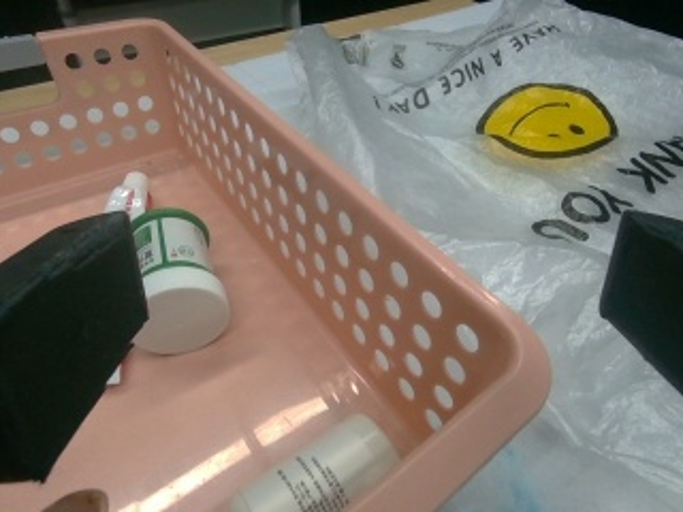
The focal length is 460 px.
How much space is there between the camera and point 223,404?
7.43 inches

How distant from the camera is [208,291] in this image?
0.186m

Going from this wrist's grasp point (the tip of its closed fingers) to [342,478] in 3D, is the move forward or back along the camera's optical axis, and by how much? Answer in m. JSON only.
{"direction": "forward", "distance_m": 0.032}

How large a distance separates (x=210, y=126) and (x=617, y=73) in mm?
346

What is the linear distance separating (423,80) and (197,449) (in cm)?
31.7

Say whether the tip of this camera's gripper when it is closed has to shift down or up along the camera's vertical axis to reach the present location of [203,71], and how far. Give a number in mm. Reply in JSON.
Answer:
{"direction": "up", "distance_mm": 87}

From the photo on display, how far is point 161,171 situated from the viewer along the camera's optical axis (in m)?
0.302

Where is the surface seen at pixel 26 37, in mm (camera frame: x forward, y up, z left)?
(246, 116, 166)

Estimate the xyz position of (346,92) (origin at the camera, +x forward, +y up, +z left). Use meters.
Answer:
(0.318, 0.112, -0.004)

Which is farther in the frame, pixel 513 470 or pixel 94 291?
pixel 513 470

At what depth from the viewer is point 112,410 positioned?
18.5cm

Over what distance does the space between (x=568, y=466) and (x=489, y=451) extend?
104mm

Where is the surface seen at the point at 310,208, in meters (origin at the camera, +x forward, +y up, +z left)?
(0.185, 0.019, 0.012)

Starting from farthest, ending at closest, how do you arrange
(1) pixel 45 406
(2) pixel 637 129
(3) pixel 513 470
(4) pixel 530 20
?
(4) pixel 530 20
(2) pixel 637 129
(3) pixel 513 470
(1) pixel 45 406

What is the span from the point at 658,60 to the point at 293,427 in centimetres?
43.8

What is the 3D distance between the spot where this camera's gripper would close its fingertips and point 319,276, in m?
0.096

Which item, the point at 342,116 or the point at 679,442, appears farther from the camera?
the point at 342,116

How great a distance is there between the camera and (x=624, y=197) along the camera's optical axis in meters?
0.285

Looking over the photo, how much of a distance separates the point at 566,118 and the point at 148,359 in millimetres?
329

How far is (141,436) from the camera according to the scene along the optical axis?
0.178 m

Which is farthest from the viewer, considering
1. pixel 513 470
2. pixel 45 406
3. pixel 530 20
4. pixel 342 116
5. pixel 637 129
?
pixel 530 20

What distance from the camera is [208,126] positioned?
25.3 centimetres

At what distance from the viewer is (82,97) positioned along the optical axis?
10.66 inches

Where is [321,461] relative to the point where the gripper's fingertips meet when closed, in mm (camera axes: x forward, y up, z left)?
(35, -68, 13)

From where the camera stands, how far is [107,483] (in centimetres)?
16.6

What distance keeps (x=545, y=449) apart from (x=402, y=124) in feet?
0.789
